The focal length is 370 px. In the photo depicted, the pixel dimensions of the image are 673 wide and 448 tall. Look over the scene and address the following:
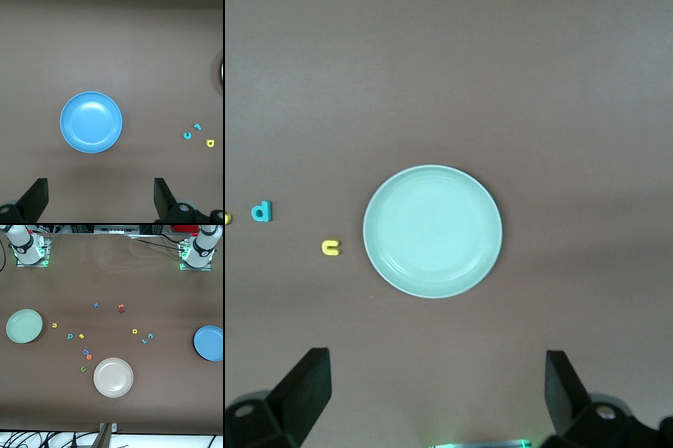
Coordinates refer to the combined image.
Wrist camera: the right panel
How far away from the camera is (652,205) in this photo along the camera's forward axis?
20.88 inches

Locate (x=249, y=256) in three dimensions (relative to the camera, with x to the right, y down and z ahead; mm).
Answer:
(-308, 50, 574)

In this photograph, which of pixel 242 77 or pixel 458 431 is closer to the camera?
pixel 242 77

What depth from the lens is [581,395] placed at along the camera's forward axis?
0.11m

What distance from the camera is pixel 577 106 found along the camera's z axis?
501 mm

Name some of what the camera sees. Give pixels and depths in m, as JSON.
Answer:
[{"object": "green plate", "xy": [432, 231], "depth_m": 0.548}]

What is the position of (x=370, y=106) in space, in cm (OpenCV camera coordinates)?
(-10.9, -16.2, 51.2)

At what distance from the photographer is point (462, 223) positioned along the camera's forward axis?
54.3cm

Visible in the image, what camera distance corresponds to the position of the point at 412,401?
631 millimetres

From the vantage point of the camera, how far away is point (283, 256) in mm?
572

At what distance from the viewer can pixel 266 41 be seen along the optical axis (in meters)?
0.50

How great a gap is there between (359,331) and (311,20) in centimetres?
45.9

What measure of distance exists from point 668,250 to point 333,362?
0.57 m

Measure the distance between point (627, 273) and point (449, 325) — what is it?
294 mm

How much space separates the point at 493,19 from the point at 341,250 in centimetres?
39.1

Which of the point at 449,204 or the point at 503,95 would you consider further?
the point at 449,204

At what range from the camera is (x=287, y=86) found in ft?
1.67

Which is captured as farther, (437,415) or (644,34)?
(437,415)
